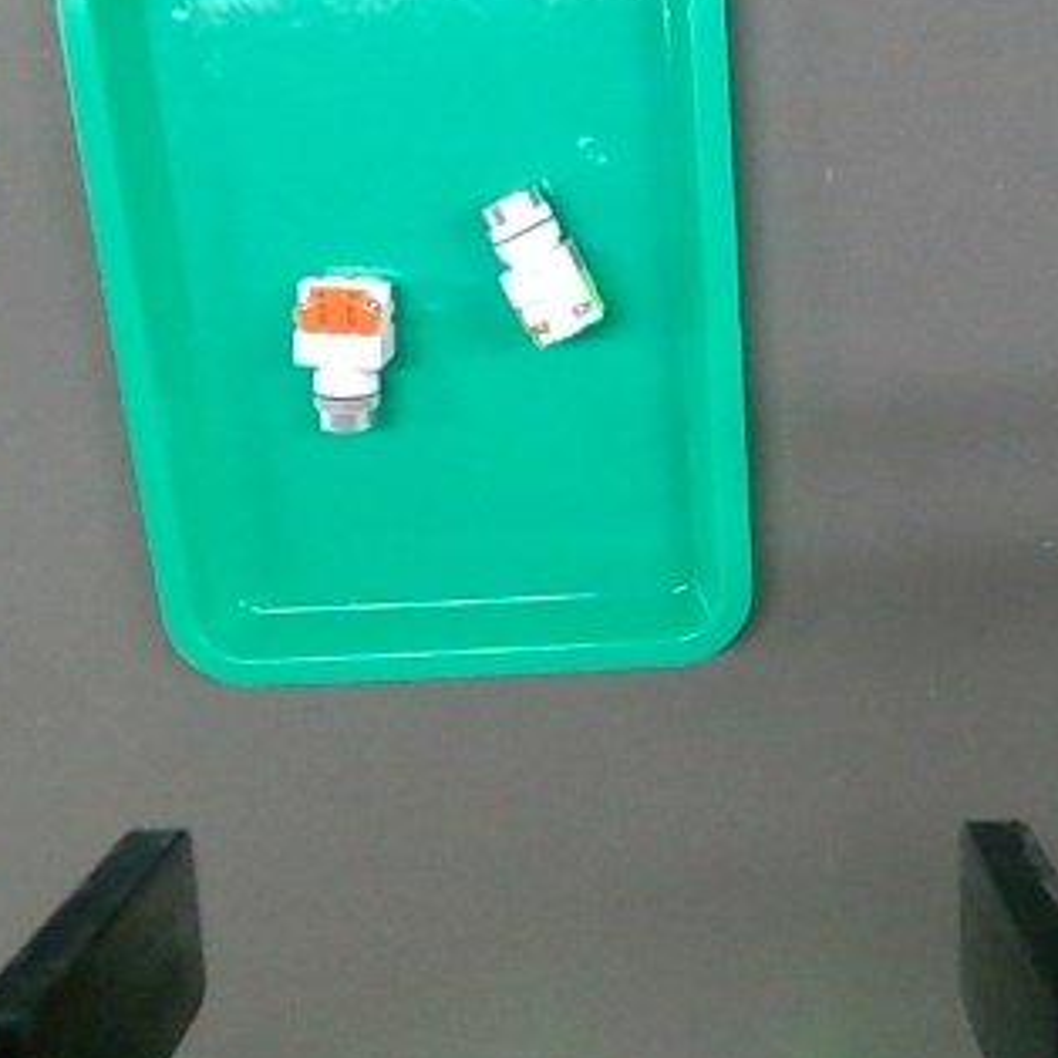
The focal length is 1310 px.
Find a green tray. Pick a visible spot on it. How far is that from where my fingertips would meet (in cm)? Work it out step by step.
Where the fingertips would meet: at (585, 912), depth ≈ 16.4 cm
Green tray: at (315, 82), depth ≈ 54.6 cm
Forward = object depth − fingertip depth = 54.6 − 16.4 = 38.2 cm
Right of the fingertips ≈ -13.7 cm
Down from the fingertips ≈ -20.3 cm
Distance = √(forward² + right² + down²) = √(38.2² + (-13.7)² + (-20.3)²) = 45.4 cm
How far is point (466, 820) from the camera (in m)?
0.639
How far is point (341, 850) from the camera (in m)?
0.645
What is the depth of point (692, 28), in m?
0.511
